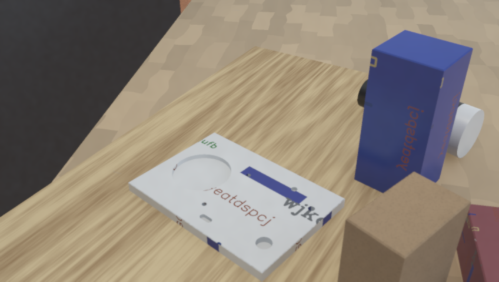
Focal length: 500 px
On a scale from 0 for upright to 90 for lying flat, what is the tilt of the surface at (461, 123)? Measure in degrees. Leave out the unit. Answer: 46
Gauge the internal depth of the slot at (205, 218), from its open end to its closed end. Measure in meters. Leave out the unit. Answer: 0.003
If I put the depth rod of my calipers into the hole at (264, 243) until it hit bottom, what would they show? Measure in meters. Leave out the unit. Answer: 0.005
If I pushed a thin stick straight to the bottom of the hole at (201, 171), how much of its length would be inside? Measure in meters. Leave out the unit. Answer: 0.004
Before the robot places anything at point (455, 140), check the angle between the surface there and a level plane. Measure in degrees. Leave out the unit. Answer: 84
